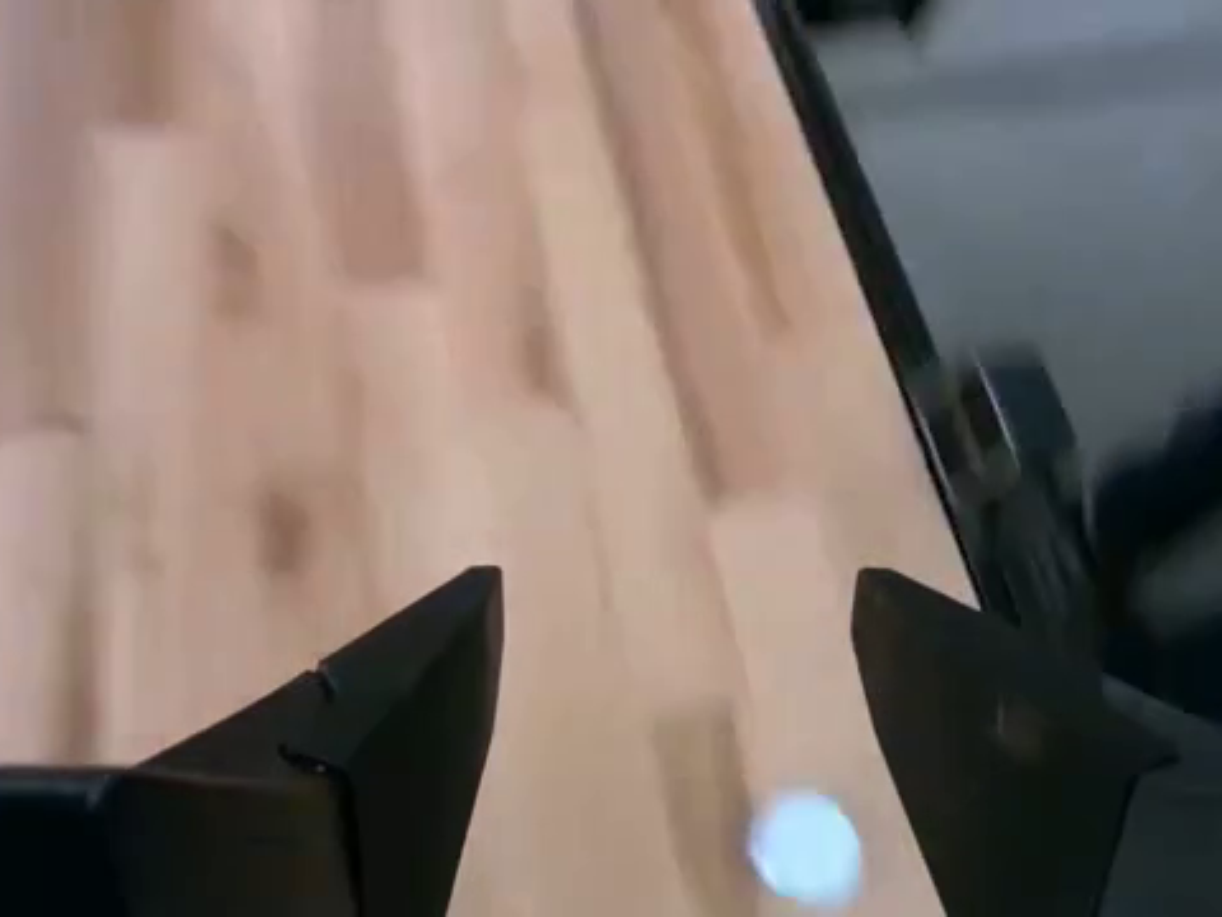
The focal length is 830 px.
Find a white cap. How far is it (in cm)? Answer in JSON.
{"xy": [803, 836], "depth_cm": 28.4}
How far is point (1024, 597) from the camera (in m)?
0.325
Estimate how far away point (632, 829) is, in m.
0.282
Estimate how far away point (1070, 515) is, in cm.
34.4
